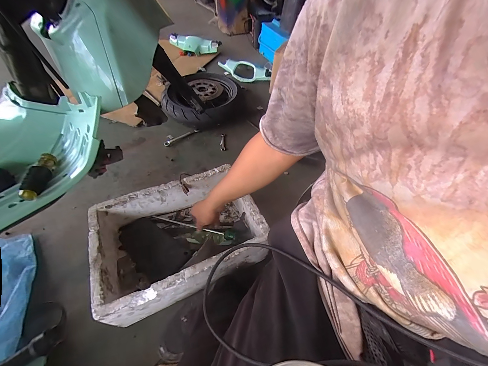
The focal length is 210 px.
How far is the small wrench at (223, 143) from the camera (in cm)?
105.4
